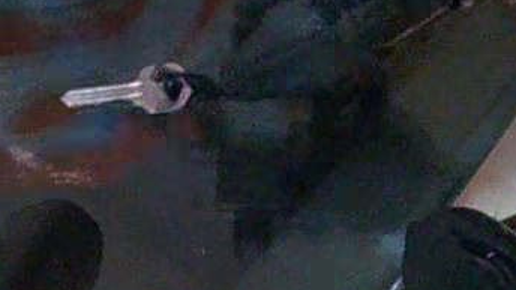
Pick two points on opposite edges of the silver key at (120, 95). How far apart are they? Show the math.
Physical size ≈ 4.5 cm
Edges: (65, 104), (187, 85)
Apparent size = sqrt((187 - 65)^2 + (104 - 85)^2) = 123 px
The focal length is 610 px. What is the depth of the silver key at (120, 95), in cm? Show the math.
Distance from the camera = focal length * physical size / apparent size = 610 * 4.5 / 123 = 22.3 cm
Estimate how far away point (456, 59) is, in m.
0.234
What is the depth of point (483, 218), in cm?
8.9
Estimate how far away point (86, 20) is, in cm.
24.0
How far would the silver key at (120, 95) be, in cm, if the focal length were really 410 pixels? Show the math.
Distance from the camera = focal length * physical size / apparent size = 410 * 4.5 / 123 = 15.0 cm
